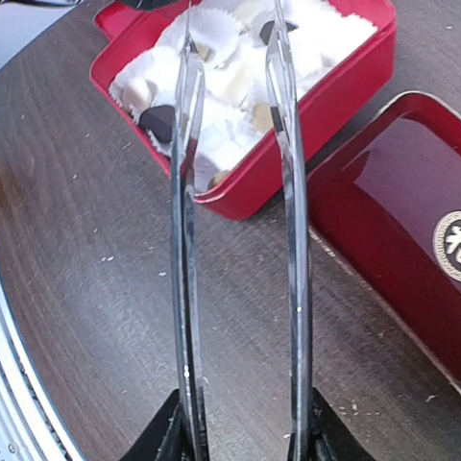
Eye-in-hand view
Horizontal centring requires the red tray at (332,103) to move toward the left.
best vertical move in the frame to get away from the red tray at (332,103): down
